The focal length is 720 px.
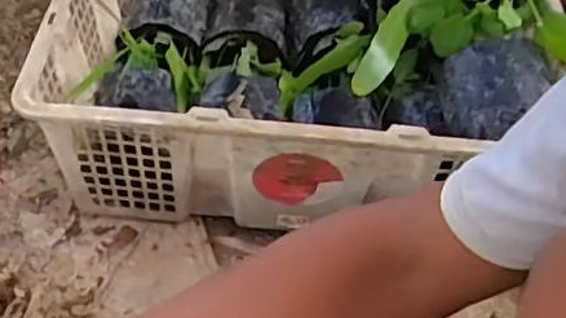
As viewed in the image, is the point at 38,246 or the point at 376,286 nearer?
the point at 376,286

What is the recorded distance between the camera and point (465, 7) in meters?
0.676

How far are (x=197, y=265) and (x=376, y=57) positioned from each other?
9.90 inches

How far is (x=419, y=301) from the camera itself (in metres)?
0.435

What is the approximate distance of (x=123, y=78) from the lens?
2.228 ft

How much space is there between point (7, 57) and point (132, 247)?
299 millimetres

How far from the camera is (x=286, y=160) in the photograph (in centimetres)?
60.0

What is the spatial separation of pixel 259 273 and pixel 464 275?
0.406 feet

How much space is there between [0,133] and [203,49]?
0.230 m

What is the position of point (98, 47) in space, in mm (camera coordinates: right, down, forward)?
(-189, -115, 733)

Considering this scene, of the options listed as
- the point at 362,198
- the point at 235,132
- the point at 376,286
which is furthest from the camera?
the point at 362,198

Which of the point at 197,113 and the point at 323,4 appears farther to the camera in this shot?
the point at 323,4

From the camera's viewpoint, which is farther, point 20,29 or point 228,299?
point 20,29

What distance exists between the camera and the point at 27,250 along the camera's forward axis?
68.3 centimetres

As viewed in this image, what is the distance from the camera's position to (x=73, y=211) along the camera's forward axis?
69.7cm

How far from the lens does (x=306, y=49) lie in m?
0.747

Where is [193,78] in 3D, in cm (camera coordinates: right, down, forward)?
(-8.8, -7.9, 70.4)

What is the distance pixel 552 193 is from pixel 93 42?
513 mm

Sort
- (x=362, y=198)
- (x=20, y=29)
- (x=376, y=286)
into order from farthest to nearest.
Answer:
(x=20, y=29) → (x=362, y=198) → (x=376, y=286)

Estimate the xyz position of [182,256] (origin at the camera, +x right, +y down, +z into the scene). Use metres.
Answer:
(-0.094, 0.091, 0.677)

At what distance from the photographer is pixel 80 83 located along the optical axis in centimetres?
64.3

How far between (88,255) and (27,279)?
5.9 cm

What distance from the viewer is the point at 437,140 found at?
562 mm
